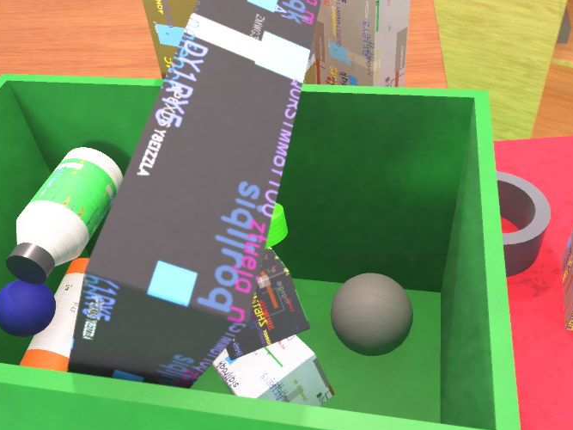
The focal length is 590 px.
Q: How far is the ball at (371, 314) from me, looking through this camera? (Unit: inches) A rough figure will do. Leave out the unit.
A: 19
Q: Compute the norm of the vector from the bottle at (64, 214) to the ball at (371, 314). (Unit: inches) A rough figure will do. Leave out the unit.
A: 10
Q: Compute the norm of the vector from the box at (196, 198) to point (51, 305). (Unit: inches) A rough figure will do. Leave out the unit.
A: 10
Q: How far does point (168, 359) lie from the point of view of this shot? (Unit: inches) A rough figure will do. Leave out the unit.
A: 10
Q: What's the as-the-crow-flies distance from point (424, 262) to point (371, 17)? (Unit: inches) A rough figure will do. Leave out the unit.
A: 10
